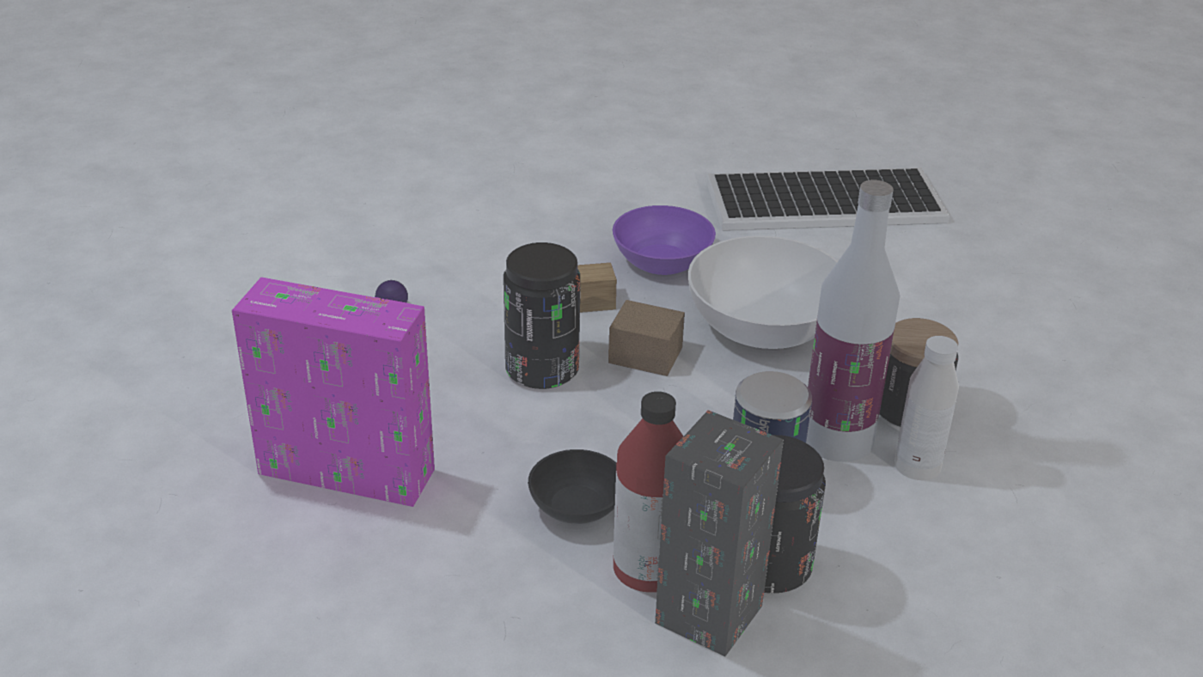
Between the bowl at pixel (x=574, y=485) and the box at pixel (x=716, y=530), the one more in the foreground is the box.
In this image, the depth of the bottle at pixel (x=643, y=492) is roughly 1.21 meters.
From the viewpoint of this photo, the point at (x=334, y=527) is 1.34 meters away.
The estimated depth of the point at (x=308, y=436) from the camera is 1.35 meters.
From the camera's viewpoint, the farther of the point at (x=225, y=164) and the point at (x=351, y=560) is the point at (x=225, y=164).
